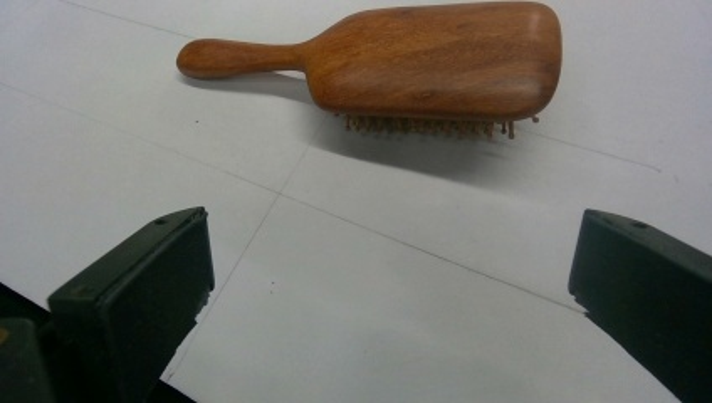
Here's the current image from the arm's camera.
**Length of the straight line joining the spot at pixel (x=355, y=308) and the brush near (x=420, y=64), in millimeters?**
127

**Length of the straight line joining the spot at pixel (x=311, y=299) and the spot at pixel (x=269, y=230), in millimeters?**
46

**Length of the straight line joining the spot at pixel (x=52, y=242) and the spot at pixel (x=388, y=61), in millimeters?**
220

